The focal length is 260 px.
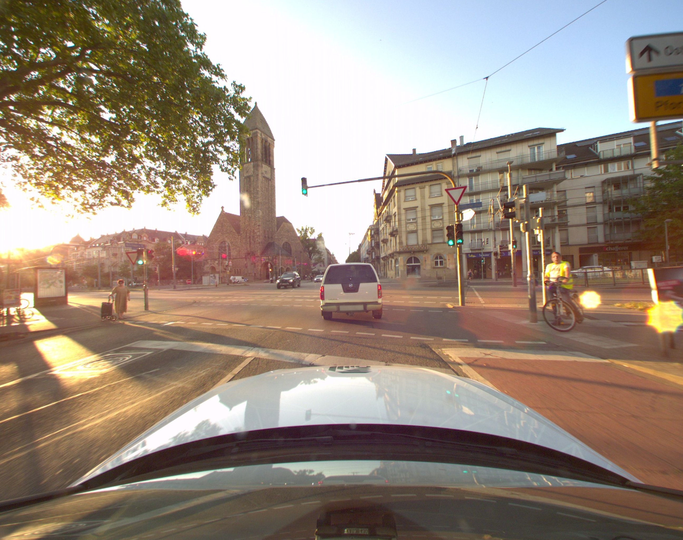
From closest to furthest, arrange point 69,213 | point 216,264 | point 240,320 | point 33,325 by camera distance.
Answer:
point 240,320 → point 33,325 → point 69,213 → point 216,264

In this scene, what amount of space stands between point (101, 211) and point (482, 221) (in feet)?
135

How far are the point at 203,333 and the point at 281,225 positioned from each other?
2976 inches

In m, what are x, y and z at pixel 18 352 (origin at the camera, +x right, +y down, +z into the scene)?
(-7.68, 1.95, 5.98)

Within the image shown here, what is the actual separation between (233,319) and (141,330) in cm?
254

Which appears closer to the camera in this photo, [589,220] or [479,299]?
[479,299]

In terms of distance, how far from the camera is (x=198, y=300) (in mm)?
18451

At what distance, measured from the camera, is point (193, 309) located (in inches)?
504

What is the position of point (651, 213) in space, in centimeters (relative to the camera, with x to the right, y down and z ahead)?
(3496, -619, 2929)

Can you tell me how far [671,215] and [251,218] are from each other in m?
73.9

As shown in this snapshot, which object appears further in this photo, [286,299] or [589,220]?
[589,220]

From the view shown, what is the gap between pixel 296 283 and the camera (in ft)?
93.5

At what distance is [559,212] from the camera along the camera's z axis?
33.5 meters

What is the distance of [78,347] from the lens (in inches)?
237

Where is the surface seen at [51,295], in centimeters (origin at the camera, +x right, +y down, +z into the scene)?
(-1849, 168, 1604)

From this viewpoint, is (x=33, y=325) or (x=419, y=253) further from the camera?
(x=419, y=253)

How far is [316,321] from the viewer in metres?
7.76

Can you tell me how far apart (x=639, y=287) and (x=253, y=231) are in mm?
69873

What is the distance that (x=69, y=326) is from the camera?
29.7 ft

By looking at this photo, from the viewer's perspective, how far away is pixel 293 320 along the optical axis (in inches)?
314

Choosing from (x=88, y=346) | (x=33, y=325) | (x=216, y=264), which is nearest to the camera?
(x=88, y=346)

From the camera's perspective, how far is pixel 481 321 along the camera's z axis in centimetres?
689

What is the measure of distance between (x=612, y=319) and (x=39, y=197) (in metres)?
27.2
